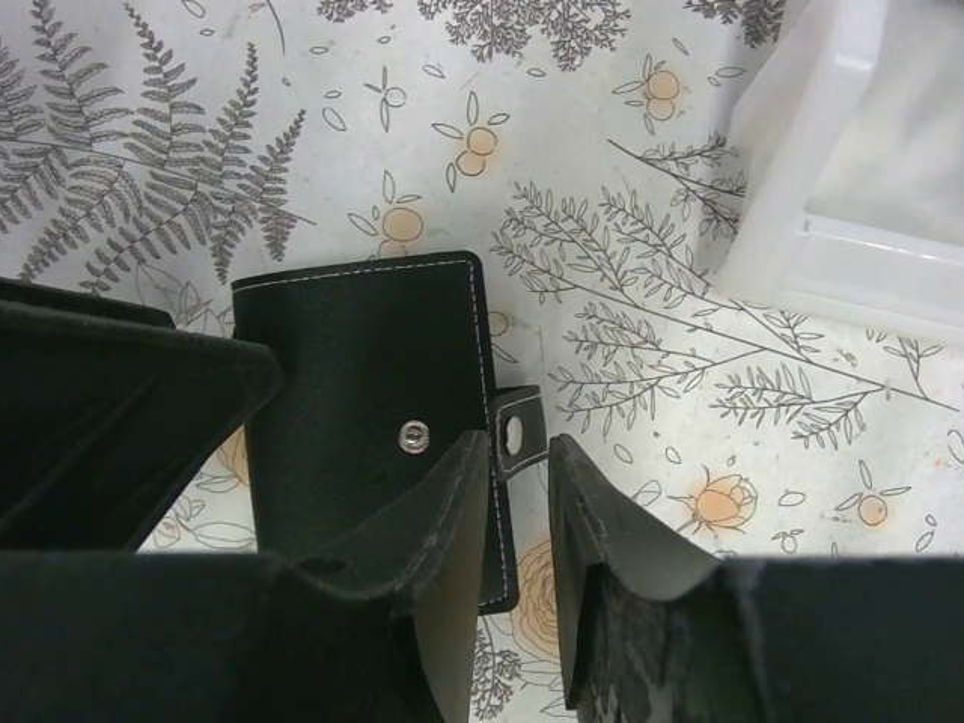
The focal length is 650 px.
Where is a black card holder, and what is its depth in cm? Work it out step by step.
Location: (374, 327)
Opposite edges: (249, 455), (543, 425)
Size in the image = √((543 − 249)² + (455 − 425)²) = 296 px
Physical size ≈ 8.6 cm
Depth = focal length × physical size ÷ size in the image = 650 × 8.6 ÷ 296 = 18.9 cm
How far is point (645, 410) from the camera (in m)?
0.20
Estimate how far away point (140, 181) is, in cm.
20.8
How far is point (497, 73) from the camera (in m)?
0.21
